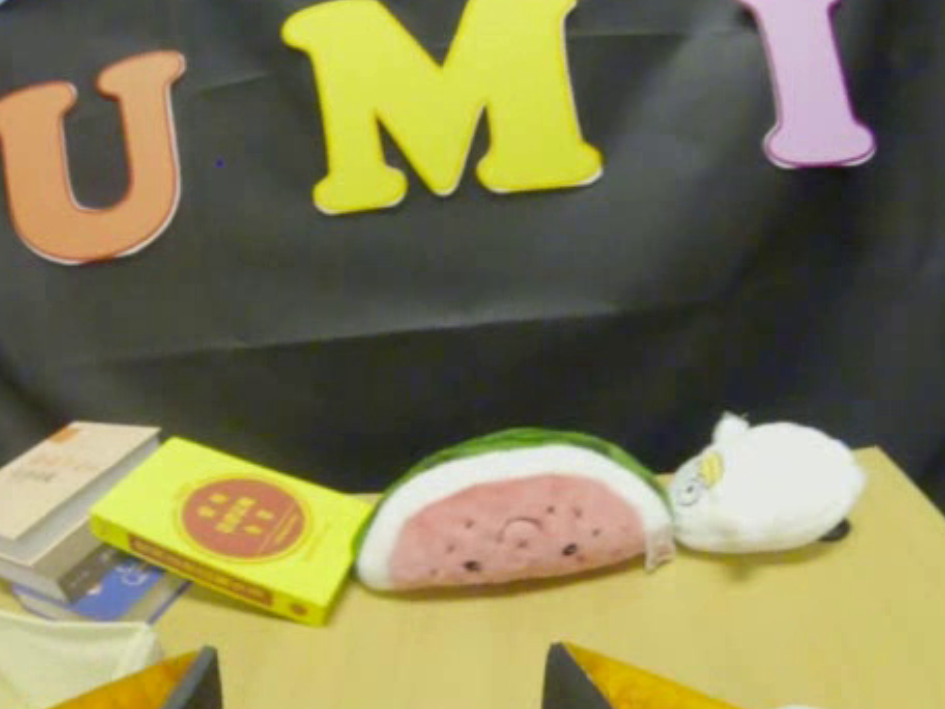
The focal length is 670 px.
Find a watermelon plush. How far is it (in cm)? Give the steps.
Location: (529, 502)
Opposite edges: (366, 522), (659, 489)
Apparent size = sqrt((659 - 366)^2 + (522 - 489)^2) = 295 px
Real size ≈ 26.9 cm
Depth = focal length * real size / apparent size = 670 * 26.9 / 295 = 61.1 cm
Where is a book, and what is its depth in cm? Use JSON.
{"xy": [13, 519], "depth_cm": 60.8}
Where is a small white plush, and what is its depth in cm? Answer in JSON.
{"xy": [767, 488], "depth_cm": 52.6}
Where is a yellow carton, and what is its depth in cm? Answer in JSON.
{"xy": [206, 513], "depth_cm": 63.1}
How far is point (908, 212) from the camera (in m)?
0.687
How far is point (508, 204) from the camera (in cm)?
76.8
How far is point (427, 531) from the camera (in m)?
0.568
